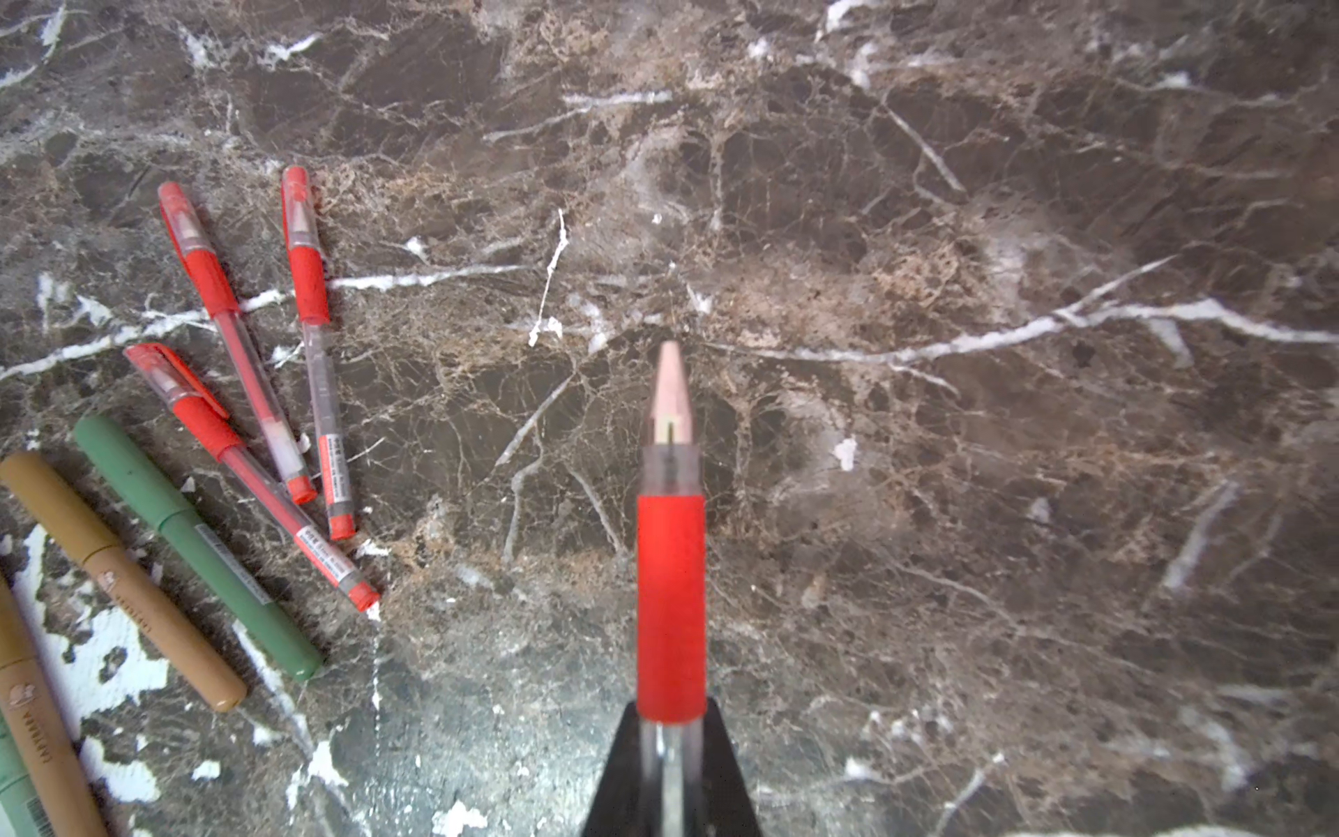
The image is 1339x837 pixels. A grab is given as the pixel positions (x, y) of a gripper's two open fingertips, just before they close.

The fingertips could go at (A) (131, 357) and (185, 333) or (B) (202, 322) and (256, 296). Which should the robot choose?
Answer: B

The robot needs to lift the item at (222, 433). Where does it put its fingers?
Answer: [[210, 465], [357, 324]]

